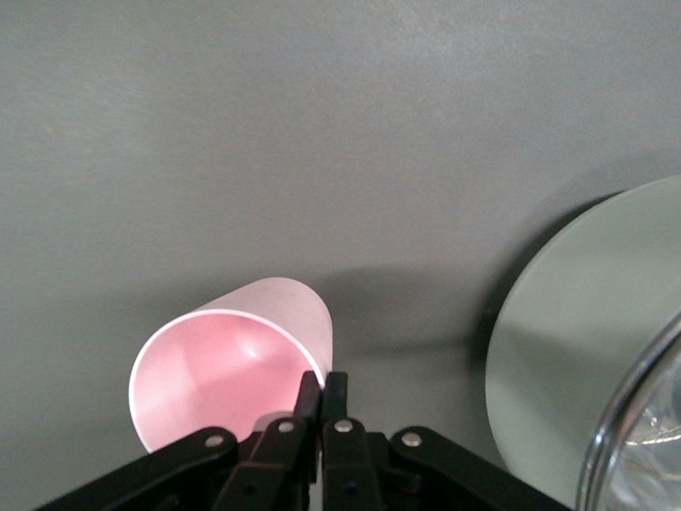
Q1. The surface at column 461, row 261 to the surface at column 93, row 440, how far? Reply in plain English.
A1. As the crow flies, the surface at column 461, row 261 to the surface at column 93, row 440 is 29.7 cm.

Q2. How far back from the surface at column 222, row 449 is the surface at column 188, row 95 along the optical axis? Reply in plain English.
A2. The depth gap between the surface at column 222, row 449 and the farther surface at column 188, row 95 is 14.2 cm.

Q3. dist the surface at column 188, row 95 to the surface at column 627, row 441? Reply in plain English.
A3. A straight line from the surface at column 188, row 95 to the surface at column 627, row 441 would be 28.2 cm long.

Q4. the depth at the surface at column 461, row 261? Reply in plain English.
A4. The surface at column 461, row 261 lies at roughly 27.3 cm from the camera.

